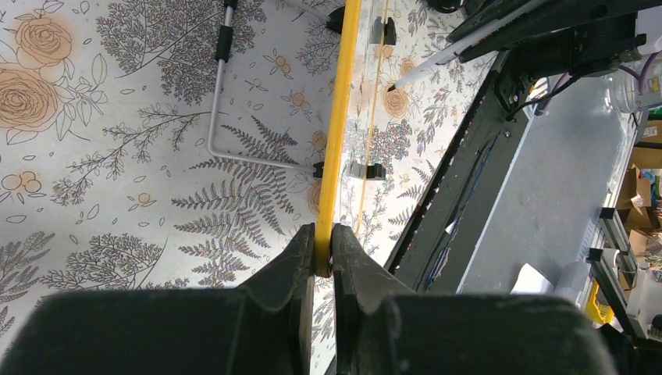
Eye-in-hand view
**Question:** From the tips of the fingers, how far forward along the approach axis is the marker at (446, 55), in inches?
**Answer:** 5.4 in.

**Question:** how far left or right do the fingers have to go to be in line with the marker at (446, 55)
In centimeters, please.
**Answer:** Right by 8.0 cm.

